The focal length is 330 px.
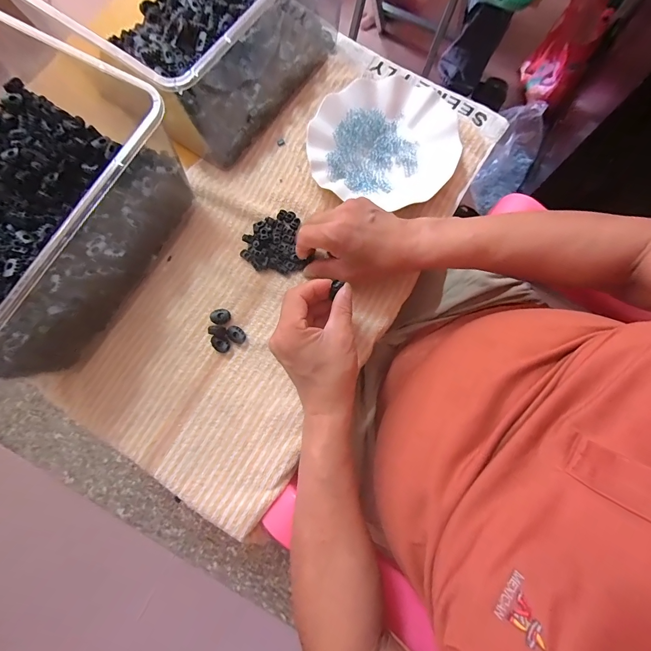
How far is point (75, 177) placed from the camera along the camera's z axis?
0.394 m

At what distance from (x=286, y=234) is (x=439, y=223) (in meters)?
0.177

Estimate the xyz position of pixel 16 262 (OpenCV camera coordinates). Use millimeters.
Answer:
(-316, -64, 333)

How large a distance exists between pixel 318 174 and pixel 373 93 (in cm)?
13.9

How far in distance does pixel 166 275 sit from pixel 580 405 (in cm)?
42.4

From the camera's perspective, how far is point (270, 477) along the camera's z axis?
0.351 m

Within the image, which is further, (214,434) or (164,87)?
(214,434)

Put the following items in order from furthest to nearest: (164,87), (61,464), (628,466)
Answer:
(61,464) → (164,87) → (628,466)

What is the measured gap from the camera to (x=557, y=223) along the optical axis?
12.75 inches

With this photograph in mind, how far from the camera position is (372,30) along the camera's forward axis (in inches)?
42.44

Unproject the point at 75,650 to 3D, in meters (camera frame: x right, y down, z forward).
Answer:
(-0.697, 0.906, 0.908)

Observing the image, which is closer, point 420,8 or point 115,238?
point 115,238

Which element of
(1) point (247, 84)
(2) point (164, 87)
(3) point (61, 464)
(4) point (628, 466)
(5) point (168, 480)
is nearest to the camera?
(4) point (628, 466)

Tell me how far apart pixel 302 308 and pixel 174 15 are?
39.6 cm

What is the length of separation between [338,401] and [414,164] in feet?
1.020

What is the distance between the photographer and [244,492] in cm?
34.9

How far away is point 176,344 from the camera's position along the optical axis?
383 mm

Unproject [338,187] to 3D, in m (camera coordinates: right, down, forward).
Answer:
(0.016, -0.168, 0.395)

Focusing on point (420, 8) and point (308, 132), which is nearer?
point (308, 132)

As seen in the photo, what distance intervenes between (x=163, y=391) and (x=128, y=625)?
1.220 metres

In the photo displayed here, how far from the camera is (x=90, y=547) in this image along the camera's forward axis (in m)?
1.216

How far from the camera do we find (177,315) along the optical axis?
1.279ft

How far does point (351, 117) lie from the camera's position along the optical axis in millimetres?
422
